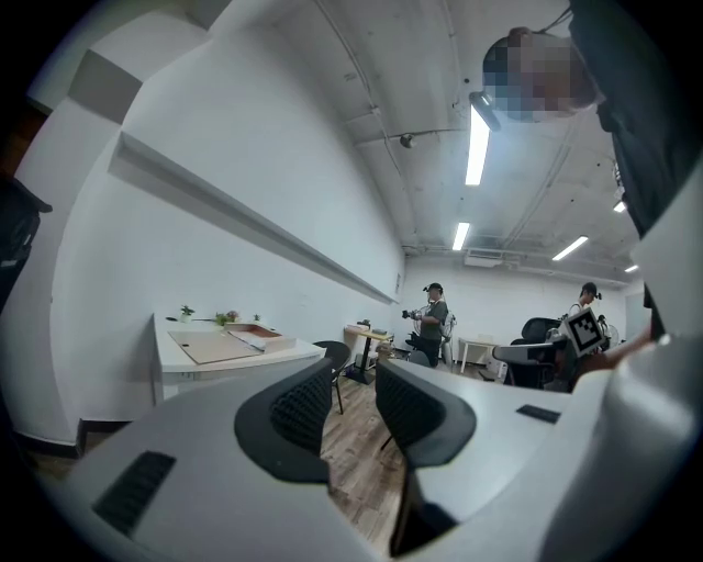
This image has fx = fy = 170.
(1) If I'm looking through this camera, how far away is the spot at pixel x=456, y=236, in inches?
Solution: Close to 118.6 in.
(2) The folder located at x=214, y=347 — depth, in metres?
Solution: It's 0.525 m away.
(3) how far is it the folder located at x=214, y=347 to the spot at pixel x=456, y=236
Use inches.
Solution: ~150.4 in
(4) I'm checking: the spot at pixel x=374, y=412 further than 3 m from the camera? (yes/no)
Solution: no
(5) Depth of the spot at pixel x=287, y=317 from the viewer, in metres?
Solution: The camera is 1.428 m from the spot at pixel x=287, y=317.
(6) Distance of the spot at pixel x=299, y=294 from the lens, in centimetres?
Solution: 154.4 cm, roughly.
